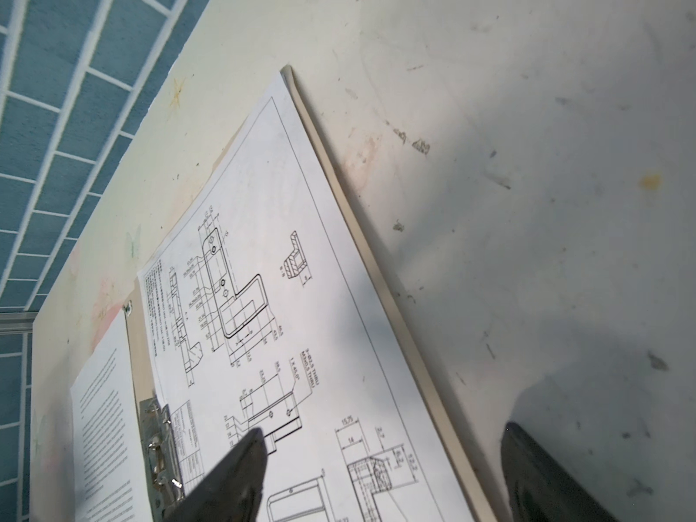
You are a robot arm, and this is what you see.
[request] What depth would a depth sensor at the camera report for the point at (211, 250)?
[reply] 222mm.
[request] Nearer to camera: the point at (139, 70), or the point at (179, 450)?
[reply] The point at (179, 450).
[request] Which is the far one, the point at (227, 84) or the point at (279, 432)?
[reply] The point at (227, 84).
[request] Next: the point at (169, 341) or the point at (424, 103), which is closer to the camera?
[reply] The point at (424, 103).
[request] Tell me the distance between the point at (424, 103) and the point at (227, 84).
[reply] 174mm.
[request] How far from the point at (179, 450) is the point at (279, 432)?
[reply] 116mm.
